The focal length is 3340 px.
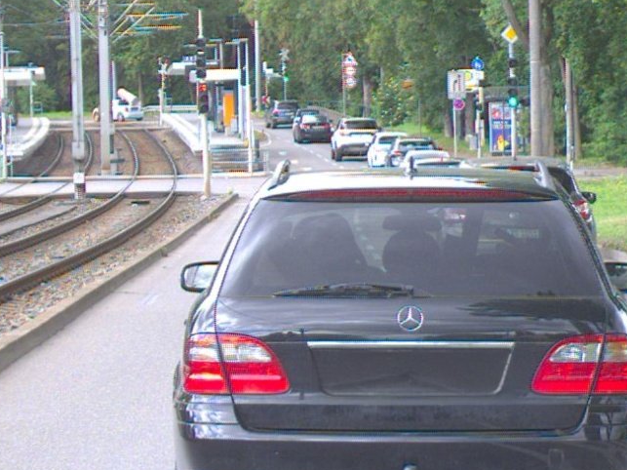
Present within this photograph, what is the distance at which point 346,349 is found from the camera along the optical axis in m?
11.5

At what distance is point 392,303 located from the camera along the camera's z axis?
1151 cm

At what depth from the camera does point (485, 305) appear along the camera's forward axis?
38.0 ft

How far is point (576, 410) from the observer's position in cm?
1153

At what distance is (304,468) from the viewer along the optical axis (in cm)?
1149

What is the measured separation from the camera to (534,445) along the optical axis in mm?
11490

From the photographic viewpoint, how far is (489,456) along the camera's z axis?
1143 centimetres

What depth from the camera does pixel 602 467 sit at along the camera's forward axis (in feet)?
38.0

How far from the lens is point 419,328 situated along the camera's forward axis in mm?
11595
